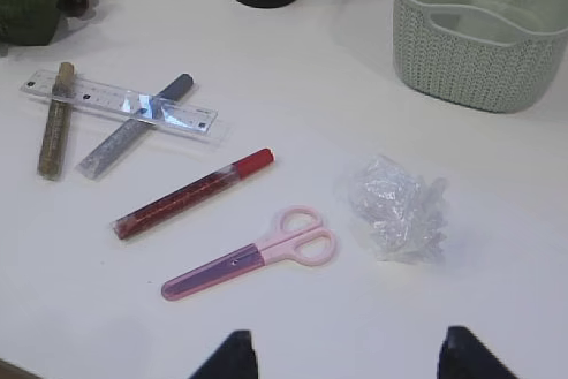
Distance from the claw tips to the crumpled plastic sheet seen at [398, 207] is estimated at 11.1 inches.
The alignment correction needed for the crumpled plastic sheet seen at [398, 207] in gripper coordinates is 1.6 inches right and 3.2 inches down.
